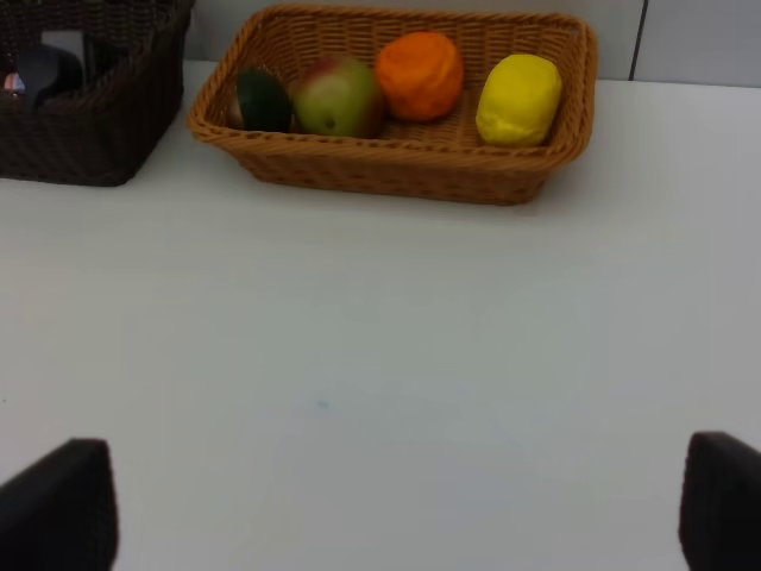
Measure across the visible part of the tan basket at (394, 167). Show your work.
Actual size ~ 29.7 cm
Opposite edges: (197, 96), (593, 112)
Apparent size = sqrt((593 - 197)**2 + (112 - 96)**2) = 396 px
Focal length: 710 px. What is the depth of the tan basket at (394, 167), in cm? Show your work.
Distance = focal length * actual size / apparent size = 710 * 29.7 / 396 = 53.2 cm
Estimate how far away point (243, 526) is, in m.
0.396
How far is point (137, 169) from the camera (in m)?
0.608
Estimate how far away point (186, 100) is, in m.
0.680
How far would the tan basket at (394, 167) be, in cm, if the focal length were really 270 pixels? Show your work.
Distance = focal length * actual size / apparent size = 270 * 29.7 / 396 = 20.2 cm
